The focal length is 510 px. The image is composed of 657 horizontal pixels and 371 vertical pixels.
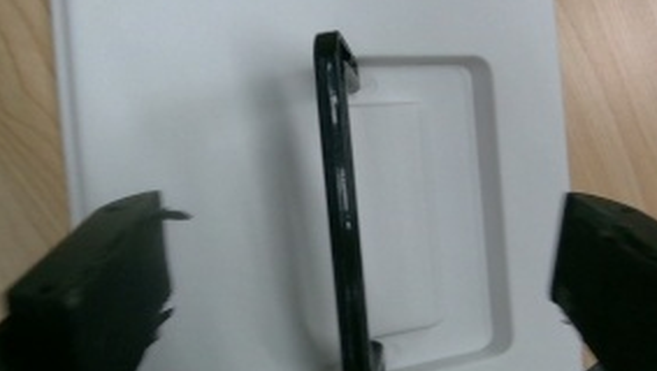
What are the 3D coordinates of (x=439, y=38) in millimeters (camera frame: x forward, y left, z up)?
(179, -39, 52)

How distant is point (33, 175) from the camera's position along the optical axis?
16.2 cm

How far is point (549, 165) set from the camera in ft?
0.636

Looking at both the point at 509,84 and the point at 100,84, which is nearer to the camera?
the point at 100,84

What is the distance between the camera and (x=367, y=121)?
174 millimetres

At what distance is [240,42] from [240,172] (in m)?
0.040

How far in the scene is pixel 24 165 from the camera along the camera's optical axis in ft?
0.529

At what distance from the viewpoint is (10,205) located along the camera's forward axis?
0.160 meters

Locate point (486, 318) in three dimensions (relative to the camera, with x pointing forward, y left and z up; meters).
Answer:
(0.190, -0.059, -0.050)

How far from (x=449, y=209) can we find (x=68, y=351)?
0.145m

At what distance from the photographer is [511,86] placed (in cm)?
18.9

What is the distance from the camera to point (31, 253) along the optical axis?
0.162 metres

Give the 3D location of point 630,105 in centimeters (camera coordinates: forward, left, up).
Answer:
(24.1, -14.3, 3.8)

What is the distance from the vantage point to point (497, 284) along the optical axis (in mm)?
189

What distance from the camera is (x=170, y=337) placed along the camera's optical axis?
15.0 centimetres

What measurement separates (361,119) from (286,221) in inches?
1.72

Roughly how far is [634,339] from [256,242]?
108 mm

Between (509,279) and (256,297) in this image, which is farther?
(509,279)

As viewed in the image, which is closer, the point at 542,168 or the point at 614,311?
the point at 614,311

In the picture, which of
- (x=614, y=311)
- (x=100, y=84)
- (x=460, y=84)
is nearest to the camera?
(x=614, y=311)

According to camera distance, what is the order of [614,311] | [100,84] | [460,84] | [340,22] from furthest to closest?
[460,84]
[340,22]
[100,84]
[614,311]

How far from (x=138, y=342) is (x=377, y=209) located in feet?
0.347

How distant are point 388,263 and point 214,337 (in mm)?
63
